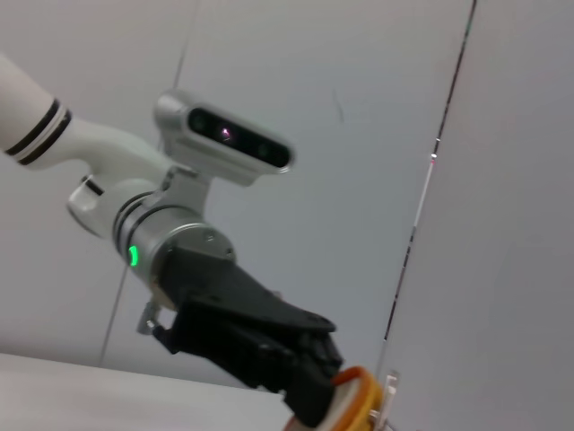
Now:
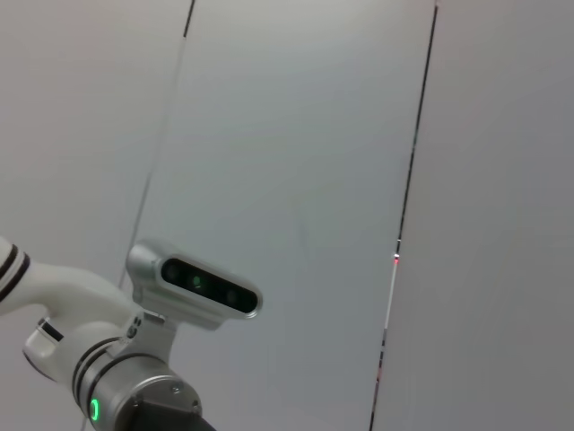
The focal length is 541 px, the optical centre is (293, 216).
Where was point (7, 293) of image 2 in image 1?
[49, 145]
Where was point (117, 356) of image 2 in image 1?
[153, 206]
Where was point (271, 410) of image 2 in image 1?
[299, 289]
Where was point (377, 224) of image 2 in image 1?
[420, 116]
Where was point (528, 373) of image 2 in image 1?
[558, 270]
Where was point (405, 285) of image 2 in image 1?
[443, 181]
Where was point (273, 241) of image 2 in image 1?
[312, 127]
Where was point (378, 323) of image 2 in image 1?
[411, 217]
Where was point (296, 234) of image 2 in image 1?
[335, 122]
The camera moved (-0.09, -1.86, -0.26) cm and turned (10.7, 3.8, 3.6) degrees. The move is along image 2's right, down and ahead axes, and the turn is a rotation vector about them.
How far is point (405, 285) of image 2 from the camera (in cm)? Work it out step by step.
In image 1: (443, 181)
Lens distortion: small
Without the rotation = (443, 181) rotated by (-10.7, -3.8, -3.6) degrees = (406, 274)
Shift in y = 274 - 285 = -11 px
Pixels from centre = 274 - 216 = 58 px
Depth = (focal length * move down - pixels from centre * move ahead) / shift = (541 * (-1.86) - 58 * (-0.26)) / (-11) = (-1006.26 - (-15.08)) / (-11) = -991.18 / (-11) = 90.1 cm
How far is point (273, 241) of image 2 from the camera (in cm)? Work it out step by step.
In image 1: (312, 127)
Lens distortion: small
Without the rotation = (312, 127) rotated by (-10.7, -3.8, -3.6) degrees = (274, 229)
Shift in y = 229 - 241 = -12 px
Pixels from centre = 229 - 216 = 13 px
Depth = (focal length * move down - pixels from centre * move ahead) / shift = (541 * (-1.86) - 13 * (-0.26)) / (-12) = (-1006.26 - (-3.38)) / (-12) = -1002.88 / (-12) = 83.6 cm
